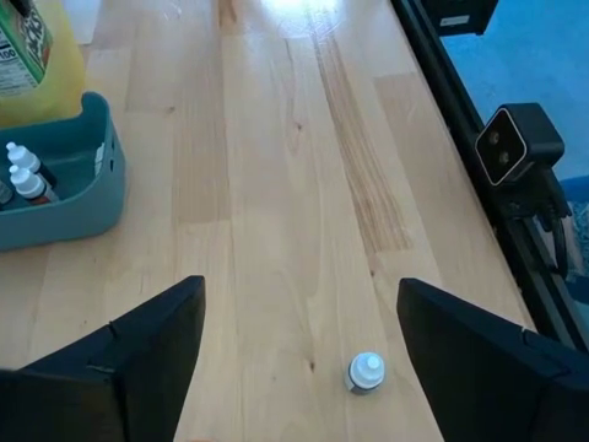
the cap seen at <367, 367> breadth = 1.8 centimeters
